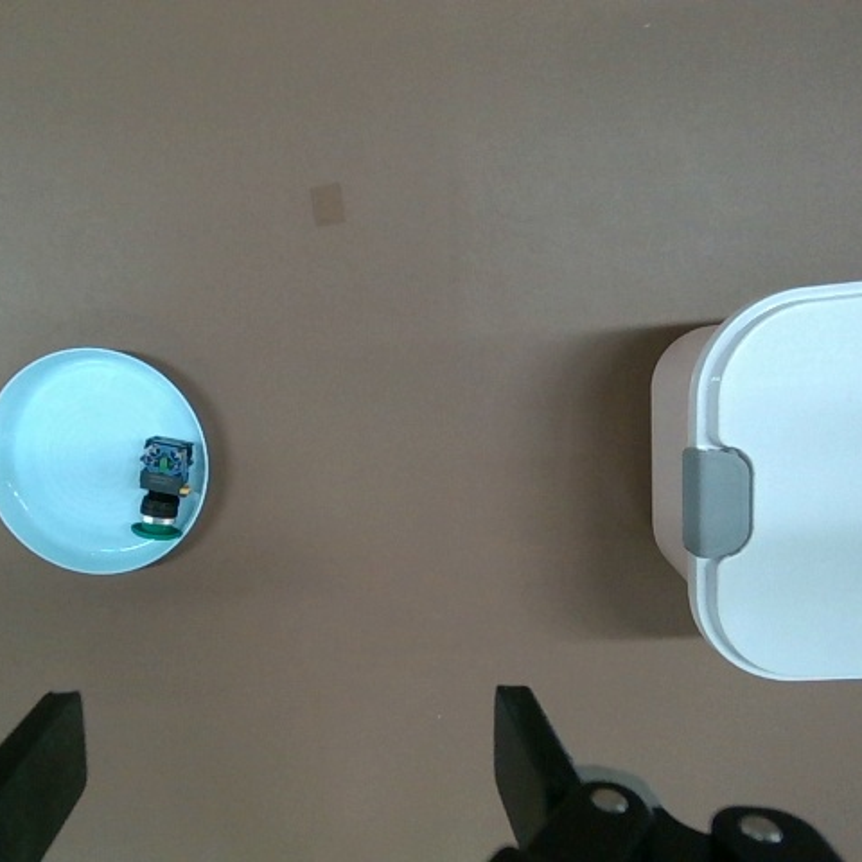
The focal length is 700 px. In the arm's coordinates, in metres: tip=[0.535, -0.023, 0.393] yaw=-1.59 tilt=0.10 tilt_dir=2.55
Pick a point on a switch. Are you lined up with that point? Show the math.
Switch: pixel (166, 487)
Where the gripper would land: (351, 431)
Error right in the picture ≈ -0.144 m
Error up in the picture ≈ -0.038 m
Picture right, in the arm's axes = (cos(yaw), sin(yaw)) = (cos(-1.59), sin(-1.59)) = (-0.019, -1.000)
Picture up, in the arm's axes = (-sin(yaw), cos(yaw)) = (1.000, -0.019)
Move = error right × picture right + error up × picture up = -0.144 × (-0.019, -1.000) + (-0.038) × (1.000, -0.019) = (-0.035, 0.145) m
Goal = tip + move = (0.535, -0.023) + (-0.035, 0.145) = (0.500, 0.122) m
Distance to move = √((-0.035)² + 0.145²) = 0.149 m
Lined up (within 0.02 m)? 0.149 ≥ 0.02, so no
